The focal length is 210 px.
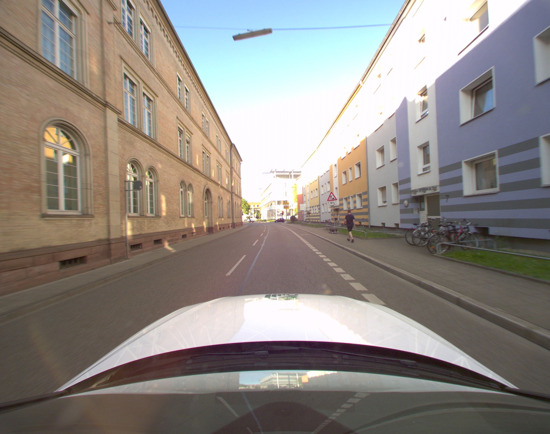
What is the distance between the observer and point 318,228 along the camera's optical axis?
23.3 m

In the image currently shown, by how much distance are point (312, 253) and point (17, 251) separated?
8.41 m

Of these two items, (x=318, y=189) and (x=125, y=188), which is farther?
(x=318, y=189)

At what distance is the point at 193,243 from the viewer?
1357cm

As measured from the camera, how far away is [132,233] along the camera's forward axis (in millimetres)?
9500

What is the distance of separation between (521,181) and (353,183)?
13751 millimetres

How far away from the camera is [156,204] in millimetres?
11769

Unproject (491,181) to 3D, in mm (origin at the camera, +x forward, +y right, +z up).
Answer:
(7344, 7598, 1221)

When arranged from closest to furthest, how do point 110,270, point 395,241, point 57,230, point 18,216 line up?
point 18,216 < point 57,230 < point 110,270 < point 395,241

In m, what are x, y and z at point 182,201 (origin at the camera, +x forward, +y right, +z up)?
(15.64, -7.32, 1.10)

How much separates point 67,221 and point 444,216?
45.6 ft

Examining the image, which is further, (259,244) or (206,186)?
(206,186)

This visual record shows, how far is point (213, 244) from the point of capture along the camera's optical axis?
1323 cm

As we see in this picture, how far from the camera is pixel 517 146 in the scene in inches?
242

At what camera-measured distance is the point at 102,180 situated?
751 centimetres

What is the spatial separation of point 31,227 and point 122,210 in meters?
3.57

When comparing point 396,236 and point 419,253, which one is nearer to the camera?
point 419,253

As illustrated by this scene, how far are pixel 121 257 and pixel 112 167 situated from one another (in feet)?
11.3

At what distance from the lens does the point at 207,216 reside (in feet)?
73.4

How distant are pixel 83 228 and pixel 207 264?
411 cm

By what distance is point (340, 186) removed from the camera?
23338 mm

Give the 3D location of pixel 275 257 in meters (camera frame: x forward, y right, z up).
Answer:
(7.70, -0.14, -1.54)

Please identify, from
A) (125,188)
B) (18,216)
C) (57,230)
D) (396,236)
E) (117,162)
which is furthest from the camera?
(396,236)
